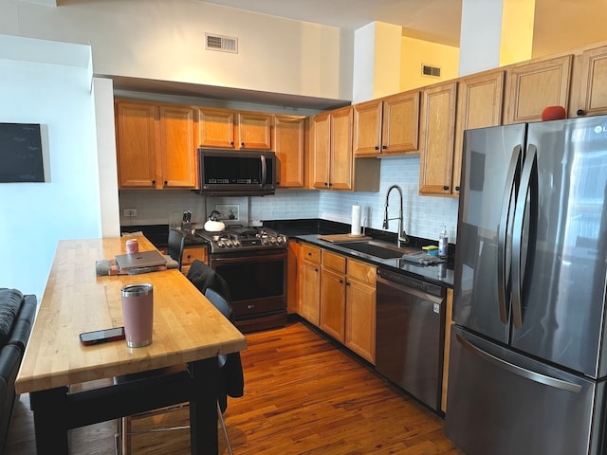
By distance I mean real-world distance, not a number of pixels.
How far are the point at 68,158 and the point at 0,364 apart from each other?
8.56 ft

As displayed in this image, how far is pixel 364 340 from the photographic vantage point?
10.2 feet

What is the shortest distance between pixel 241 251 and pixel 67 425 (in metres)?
2.53

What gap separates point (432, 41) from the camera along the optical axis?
406 cm

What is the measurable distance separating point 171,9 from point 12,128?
1.91m

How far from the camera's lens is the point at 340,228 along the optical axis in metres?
4.54

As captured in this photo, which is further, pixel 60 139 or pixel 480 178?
pixel 60 139

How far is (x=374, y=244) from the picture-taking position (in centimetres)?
369

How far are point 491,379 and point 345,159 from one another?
2.30m

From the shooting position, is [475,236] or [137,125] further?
[137,125]

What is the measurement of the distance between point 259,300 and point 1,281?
2.48 meters

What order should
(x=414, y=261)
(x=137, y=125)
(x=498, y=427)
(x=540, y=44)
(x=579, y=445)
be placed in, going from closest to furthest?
(x=579, y=445) < (x=498, y=427) < (x=414, y=261) < (x=137, y=125) < (x=540, y=44)

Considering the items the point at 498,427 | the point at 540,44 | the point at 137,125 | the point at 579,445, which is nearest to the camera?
the point at 579,445

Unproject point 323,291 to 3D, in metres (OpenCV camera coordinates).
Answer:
(0.18, 0.57, 3.62)

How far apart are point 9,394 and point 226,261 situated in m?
1.85

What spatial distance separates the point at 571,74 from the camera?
6.46 feet

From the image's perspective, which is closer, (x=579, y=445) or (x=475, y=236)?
(x=579, y=445)

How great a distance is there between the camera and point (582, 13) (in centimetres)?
338

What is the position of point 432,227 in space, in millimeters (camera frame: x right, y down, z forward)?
(1043, 4, 3301)

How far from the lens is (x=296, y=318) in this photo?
4238 millimetres

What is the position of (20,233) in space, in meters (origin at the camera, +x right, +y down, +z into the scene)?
(-2.73, 0.06, 3.92)

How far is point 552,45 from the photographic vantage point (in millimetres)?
4238

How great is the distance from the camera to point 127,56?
3.16 meters
